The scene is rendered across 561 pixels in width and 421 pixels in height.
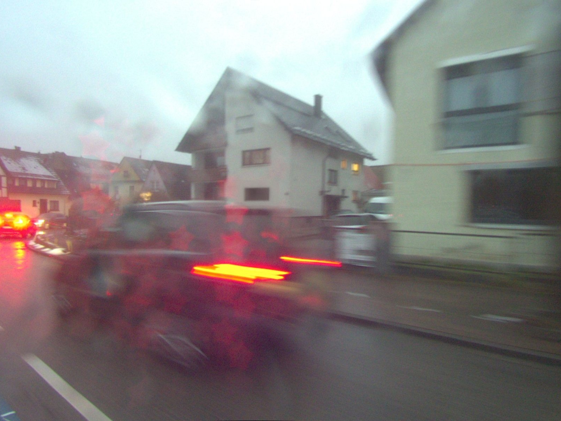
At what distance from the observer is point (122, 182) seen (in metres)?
58.3

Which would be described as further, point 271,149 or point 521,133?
point 271,149

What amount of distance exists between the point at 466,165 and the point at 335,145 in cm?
2079

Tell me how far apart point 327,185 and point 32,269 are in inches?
955

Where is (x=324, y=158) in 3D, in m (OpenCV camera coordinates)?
(3.70, -4.34, 30.12)

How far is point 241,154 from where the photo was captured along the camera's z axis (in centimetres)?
2847

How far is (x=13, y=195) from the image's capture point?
39.0 meters

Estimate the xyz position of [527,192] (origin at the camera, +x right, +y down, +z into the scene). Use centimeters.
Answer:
(572, -41, 856)

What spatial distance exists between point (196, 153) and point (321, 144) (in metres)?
11.7

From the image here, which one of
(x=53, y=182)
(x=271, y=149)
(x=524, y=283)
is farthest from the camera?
(x=53, y=182)

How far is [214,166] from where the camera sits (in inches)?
1326

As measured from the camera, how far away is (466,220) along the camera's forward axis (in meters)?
9.19

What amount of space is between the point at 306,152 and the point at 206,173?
9.02 metres

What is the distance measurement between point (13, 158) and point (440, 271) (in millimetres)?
50765

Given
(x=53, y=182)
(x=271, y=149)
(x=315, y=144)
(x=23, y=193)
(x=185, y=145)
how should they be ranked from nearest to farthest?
(x=271, y=149) → (x=315, y=144) → (x=185, y=145) → (x=23, y=193) → (x=53, y=182)

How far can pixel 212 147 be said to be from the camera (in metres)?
30.1

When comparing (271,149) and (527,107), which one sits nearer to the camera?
(527,107)

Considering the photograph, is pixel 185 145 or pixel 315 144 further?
pixel 185 145

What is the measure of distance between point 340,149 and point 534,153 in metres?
22.8

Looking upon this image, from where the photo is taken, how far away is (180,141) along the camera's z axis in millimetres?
31173

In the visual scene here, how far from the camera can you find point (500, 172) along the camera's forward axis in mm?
8875

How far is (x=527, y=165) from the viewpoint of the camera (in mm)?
8476

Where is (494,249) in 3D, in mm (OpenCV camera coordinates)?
(5157, 915, 8882)
